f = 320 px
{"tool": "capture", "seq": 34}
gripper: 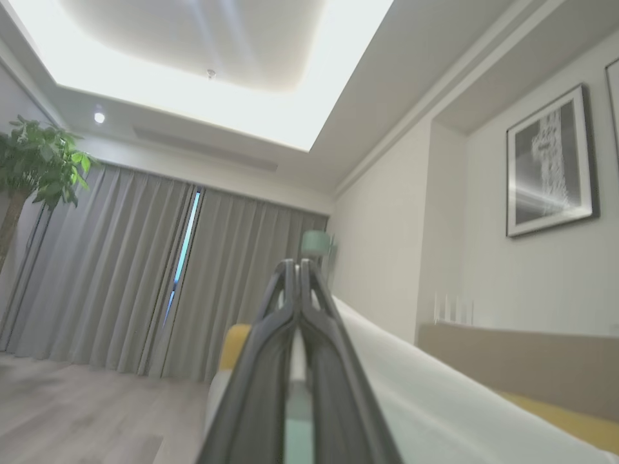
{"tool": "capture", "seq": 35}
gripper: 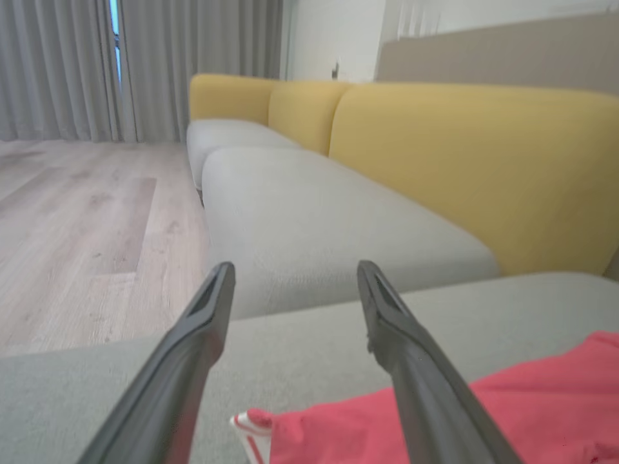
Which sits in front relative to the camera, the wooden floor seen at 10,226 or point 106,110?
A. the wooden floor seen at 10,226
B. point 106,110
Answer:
A.
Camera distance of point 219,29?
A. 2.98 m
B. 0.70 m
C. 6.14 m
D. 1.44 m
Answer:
A.
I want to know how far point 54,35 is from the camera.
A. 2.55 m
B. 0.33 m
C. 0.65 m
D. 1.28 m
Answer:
A.
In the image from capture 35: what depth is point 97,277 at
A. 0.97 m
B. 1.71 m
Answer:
A.
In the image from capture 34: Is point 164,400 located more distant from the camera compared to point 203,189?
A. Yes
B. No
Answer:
B.
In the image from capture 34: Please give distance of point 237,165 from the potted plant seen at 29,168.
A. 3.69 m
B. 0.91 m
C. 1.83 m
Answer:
C.
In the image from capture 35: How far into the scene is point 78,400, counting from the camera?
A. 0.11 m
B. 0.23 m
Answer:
B.
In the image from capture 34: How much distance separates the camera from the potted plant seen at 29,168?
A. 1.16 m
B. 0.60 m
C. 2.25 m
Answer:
C.
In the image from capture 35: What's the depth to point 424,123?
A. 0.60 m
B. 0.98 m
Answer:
B.
